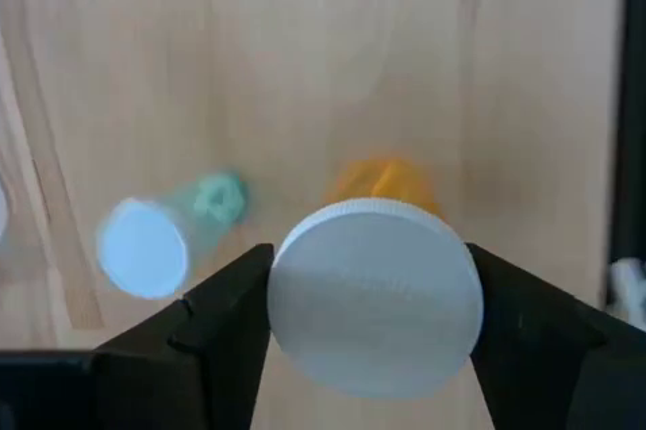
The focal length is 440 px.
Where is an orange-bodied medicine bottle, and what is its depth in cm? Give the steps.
Location: (376, 298)
Edges: (321, 209), (429, 392)
Apparent size = sqrt((429 - 321)^2 + (392 - 209)^2) = 212 px
Physical size: about 4.4 cm
Depth = focal length * physical size / apparent size = 440 * 4.4 / 212 = 9.1 cm
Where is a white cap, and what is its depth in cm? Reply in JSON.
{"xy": [165, 233], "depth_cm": 11.4}
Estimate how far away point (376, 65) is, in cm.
15.9
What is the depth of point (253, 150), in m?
0.172
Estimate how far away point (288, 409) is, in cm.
19.9
